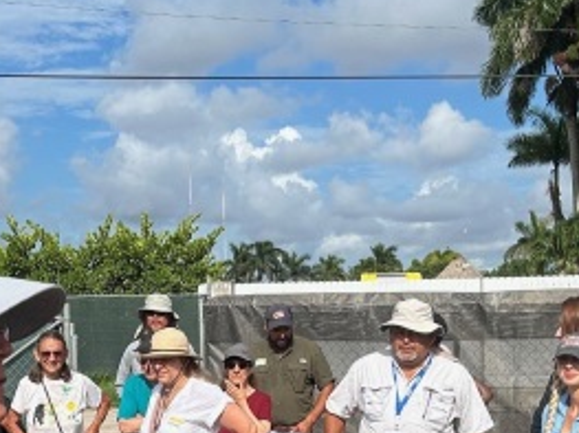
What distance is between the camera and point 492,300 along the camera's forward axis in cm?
958

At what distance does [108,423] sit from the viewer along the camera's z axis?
17.6 m

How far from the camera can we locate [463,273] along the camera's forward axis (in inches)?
930

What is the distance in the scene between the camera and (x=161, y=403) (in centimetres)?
611

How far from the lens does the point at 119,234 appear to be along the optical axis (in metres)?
27.4

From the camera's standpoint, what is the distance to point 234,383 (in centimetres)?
765

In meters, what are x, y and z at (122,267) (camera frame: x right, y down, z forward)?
(-3.86, 1.17, 27.03)

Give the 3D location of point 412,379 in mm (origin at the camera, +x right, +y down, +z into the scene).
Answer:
(589, 789, 5761)

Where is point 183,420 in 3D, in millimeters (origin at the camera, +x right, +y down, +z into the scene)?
(-539, 1042, 5964)

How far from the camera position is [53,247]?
2709 centimetres

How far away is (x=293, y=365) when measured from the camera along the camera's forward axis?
8.08 m

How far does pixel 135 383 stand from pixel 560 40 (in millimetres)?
32479

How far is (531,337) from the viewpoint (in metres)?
9.54
